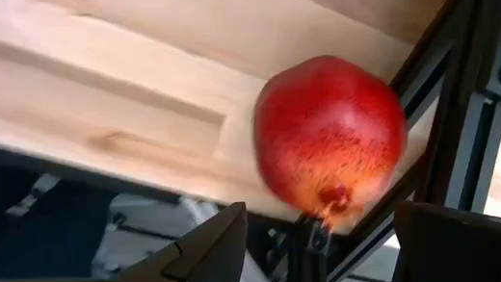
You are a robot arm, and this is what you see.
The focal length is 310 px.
Q: gripper-frame offset to the round red apple located at [329, 140]? Roughly is fine. Answer in a sentence.
A: Seen from the gripper's frame, the fingertips reach the round red apple located at [329, 140] by moving 1 cm to the right, 2 cm up and 3 cm forward.
